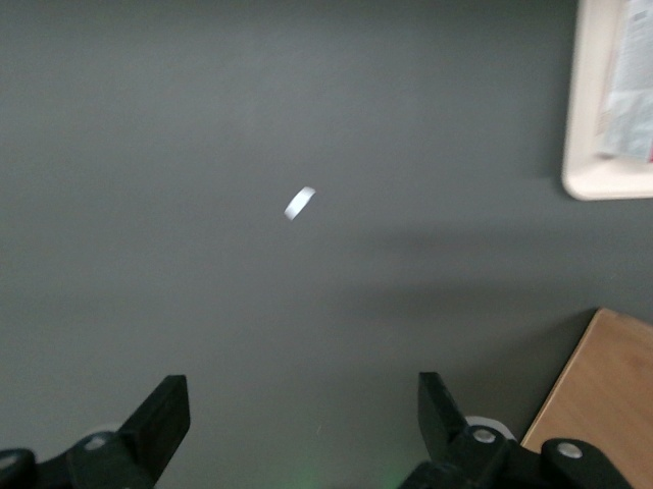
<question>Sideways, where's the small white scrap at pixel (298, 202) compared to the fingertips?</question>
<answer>2.8 centimetres left to line up with the small white scrap at pixel (298, 202).</answer>
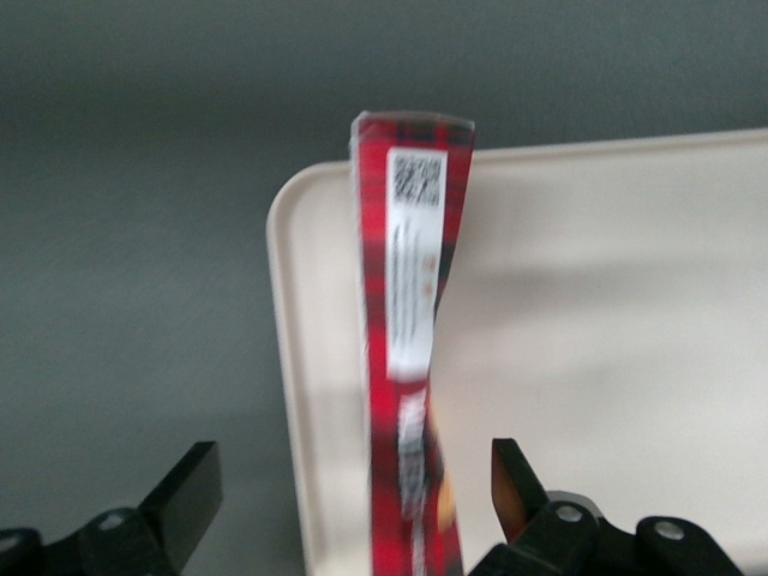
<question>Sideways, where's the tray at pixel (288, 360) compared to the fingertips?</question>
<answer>4.4 centimetres left to line up with the tray at pixel (288, 360).</answer>
